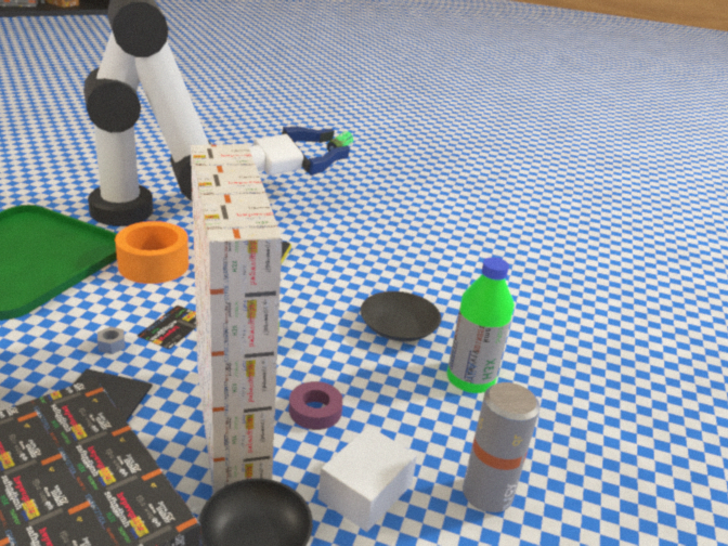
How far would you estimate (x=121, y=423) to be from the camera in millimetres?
678

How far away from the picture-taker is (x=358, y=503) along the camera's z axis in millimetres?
694

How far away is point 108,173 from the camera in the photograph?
3.746 ft

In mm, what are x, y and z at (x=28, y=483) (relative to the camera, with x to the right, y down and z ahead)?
(-286, 180, 606)

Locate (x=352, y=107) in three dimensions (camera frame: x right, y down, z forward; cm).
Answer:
(-2.9, -40.9, 178.7)

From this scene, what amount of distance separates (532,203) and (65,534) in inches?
41.79

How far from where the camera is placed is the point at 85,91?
1.101 metres

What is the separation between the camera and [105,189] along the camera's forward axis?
45.64 inches

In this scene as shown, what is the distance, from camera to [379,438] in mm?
753

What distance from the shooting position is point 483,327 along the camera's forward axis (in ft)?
2.784

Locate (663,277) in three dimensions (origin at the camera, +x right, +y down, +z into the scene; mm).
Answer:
(489, 8, 1196)

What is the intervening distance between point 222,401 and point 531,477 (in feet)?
1.165

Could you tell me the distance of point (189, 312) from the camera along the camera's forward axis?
3.229 feet

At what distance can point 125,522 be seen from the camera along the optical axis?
22.95 inches

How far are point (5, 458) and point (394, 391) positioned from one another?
0.440 m

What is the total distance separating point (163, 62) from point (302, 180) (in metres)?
0.396
